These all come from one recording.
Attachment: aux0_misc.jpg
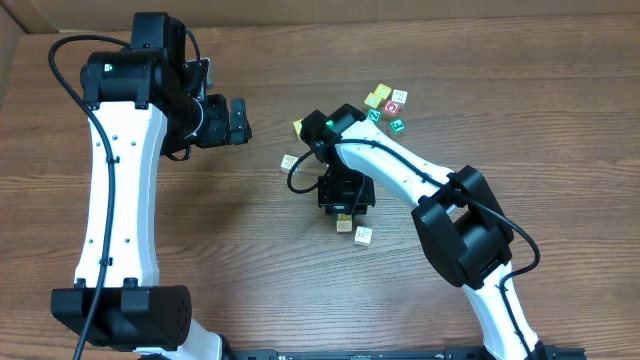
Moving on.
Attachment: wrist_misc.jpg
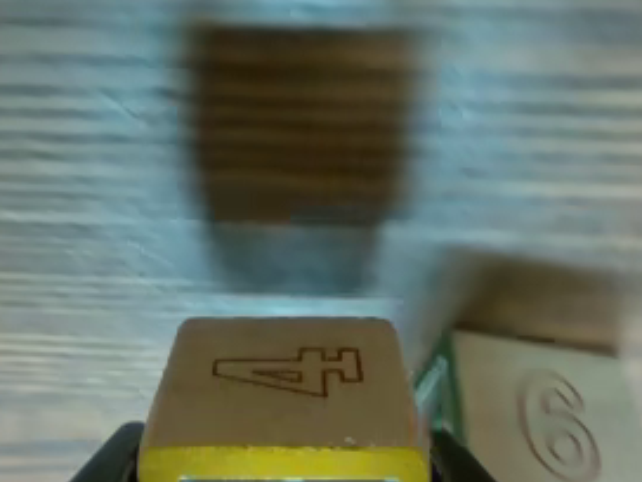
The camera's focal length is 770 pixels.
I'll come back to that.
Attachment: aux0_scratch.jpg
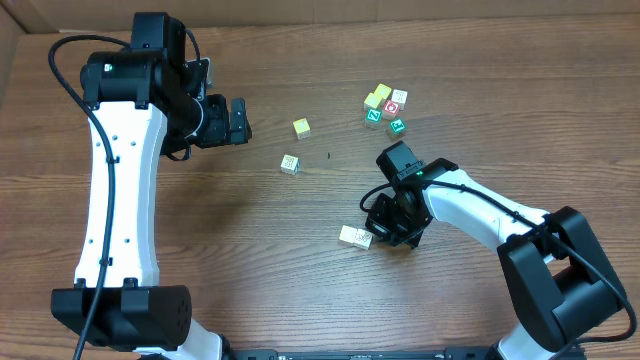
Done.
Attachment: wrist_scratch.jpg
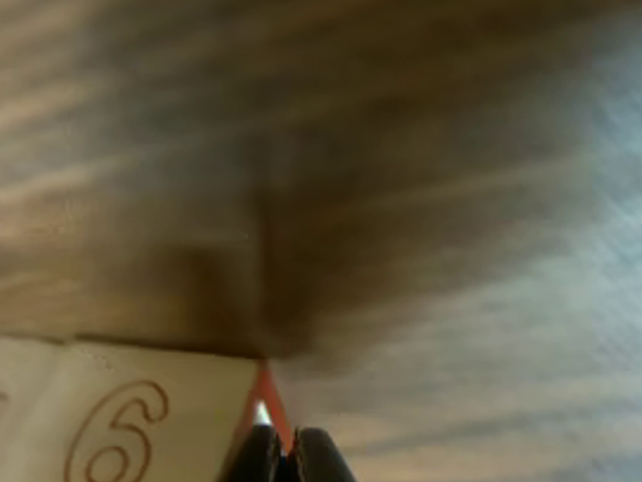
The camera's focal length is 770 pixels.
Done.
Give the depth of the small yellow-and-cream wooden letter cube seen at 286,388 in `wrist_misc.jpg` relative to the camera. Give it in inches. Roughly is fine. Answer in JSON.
{"estimate_in": 3}
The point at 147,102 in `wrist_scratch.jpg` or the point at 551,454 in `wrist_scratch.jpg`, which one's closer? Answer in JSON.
{"estimate": "point at 147,102 in `wrist_scratch.jpg`"}
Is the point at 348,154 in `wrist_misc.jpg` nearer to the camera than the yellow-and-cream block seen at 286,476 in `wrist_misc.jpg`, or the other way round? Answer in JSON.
{"estimate": "yellow-and-cream block seen at 286,476 in `wrist_misc.jpg`"}
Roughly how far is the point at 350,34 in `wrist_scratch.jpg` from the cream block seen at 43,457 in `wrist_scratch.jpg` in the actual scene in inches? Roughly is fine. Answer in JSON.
{"estimate_in": 3}
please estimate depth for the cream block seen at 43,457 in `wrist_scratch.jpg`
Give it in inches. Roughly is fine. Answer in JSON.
{"estimate_in": 4}
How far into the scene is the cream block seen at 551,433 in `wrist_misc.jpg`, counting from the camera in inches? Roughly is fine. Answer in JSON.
{"estimate_in": 5}
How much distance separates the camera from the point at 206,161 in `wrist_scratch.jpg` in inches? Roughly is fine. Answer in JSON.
{"estimate_in": 3}
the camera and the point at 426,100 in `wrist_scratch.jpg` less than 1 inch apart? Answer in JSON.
{"estimate": false}
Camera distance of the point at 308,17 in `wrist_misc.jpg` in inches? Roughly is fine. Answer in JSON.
{"estimate_in": 3}
